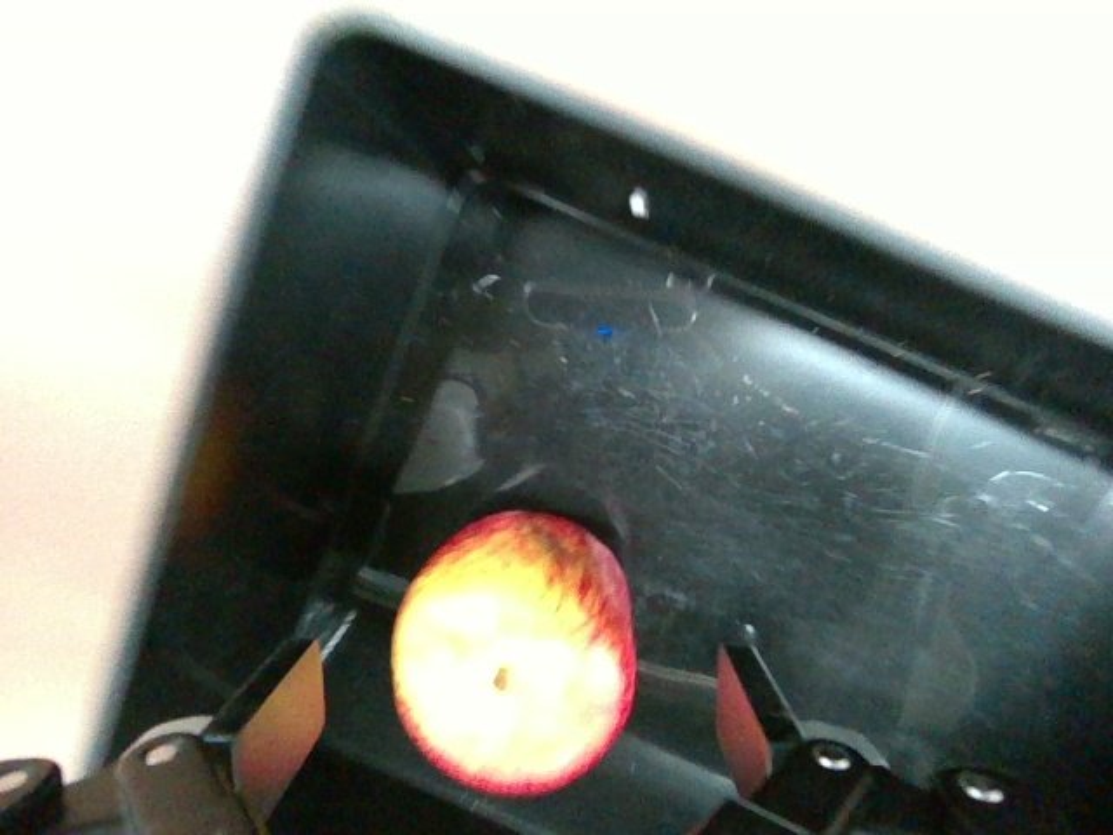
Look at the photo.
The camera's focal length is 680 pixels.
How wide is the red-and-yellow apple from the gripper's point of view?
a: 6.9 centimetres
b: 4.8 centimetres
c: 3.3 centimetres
a: 6.9 centimetres
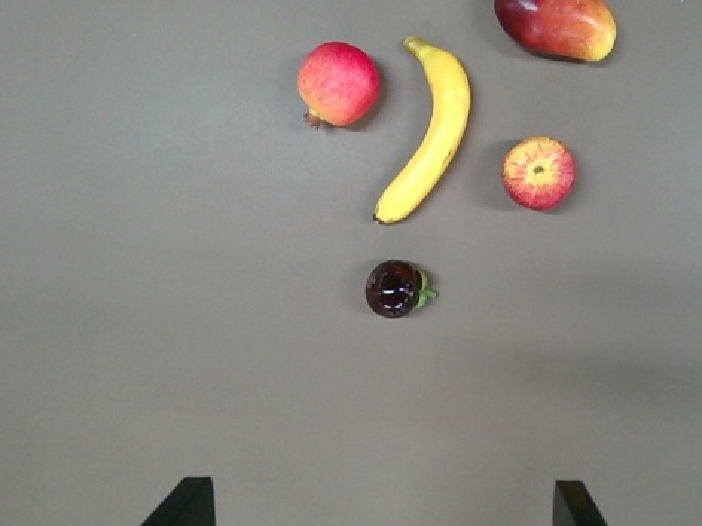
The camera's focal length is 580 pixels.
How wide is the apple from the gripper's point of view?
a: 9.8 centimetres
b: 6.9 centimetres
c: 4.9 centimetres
b: 6.9 centimetres
